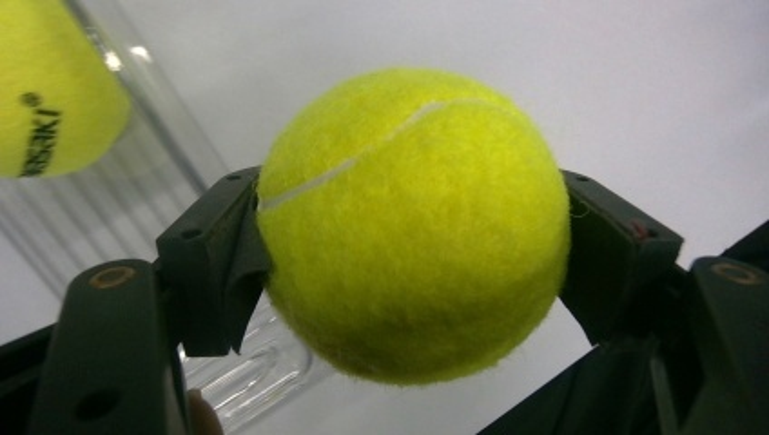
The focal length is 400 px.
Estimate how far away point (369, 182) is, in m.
0.057
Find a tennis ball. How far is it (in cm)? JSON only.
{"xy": [412, 212], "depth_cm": 5.6}
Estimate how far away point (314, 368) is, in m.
0.207
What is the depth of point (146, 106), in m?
0.177
